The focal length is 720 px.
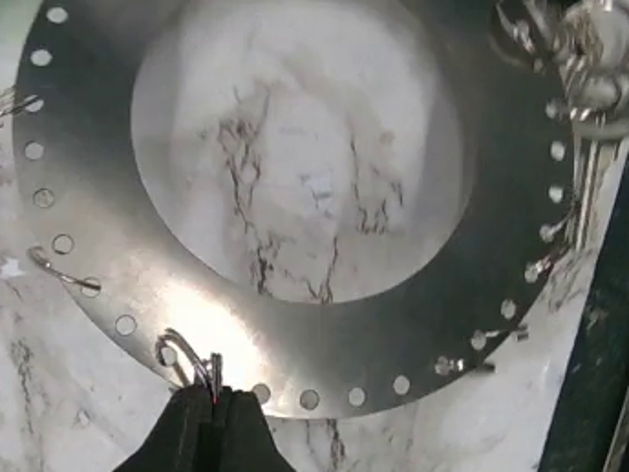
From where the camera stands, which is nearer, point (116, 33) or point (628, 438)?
point (116, 33)

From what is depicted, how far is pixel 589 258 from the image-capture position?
0.737 feet

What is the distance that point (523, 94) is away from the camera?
0.21 m

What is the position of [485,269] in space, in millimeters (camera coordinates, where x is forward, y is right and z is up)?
(209, 48, -10)

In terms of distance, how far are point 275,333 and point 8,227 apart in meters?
0.09

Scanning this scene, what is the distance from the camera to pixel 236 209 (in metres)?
0.21

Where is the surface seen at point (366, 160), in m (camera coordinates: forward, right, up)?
(0.214, 0.015, 0.022)

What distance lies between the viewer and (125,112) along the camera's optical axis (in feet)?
0.65

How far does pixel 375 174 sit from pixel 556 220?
53mm

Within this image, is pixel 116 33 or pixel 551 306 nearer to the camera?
pixel 116 33

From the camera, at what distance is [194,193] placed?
21.2 centimetres

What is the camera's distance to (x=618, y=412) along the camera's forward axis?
24.0 centimetres

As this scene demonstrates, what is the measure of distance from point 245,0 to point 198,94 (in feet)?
0.09

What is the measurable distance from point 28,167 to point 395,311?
111 mm

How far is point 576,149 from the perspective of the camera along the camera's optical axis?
218mm

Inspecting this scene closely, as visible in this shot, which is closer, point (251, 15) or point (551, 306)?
point (251, 15)

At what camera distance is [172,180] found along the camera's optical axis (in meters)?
0.21
